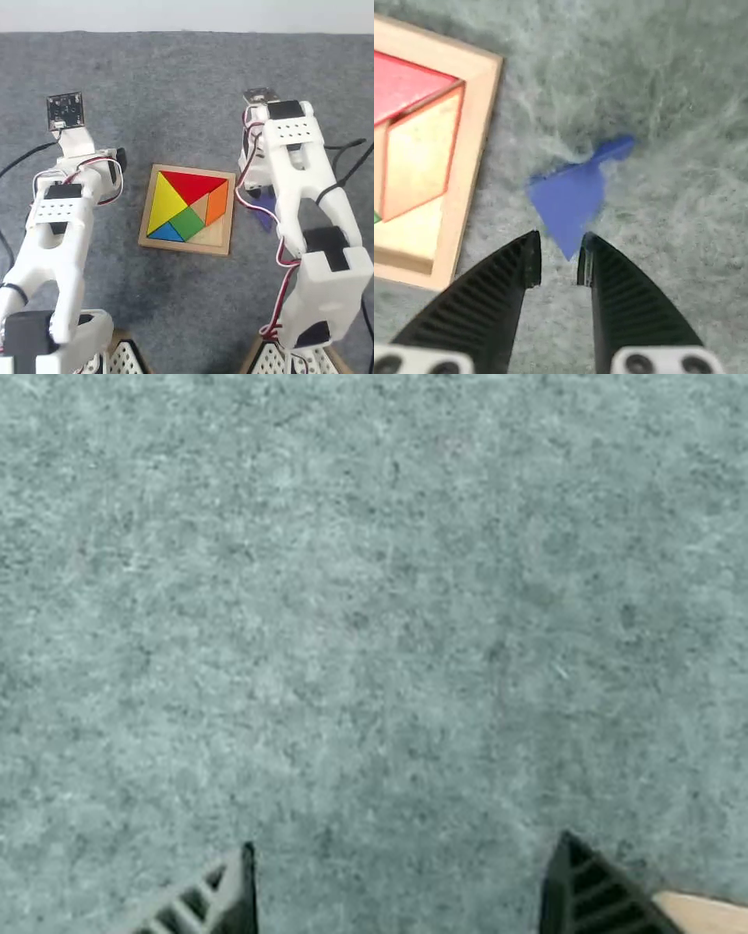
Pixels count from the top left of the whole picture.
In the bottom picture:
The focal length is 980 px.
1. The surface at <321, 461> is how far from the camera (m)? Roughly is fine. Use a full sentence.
The surface at <321, 461> sits 0.19 meters from the camera.
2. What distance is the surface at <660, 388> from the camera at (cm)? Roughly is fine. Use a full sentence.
Measured from the camera, the surface at <660, 388> is 20 centimeters away.
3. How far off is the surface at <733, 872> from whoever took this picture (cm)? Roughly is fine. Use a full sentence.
The camera is separated from the surface at <733, 872> by 17 centimeters.
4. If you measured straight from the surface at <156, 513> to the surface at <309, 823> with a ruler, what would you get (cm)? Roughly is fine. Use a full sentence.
distance from the surface at <156, 513> to the surface at <309, 823> is roughly 6 centimeters
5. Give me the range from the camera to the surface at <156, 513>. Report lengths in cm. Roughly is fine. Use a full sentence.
Seen from the camera, the surface at <156, 513> lies at a depth of 18 centimeters.
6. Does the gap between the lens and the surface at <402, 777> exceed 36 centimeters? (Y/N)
N
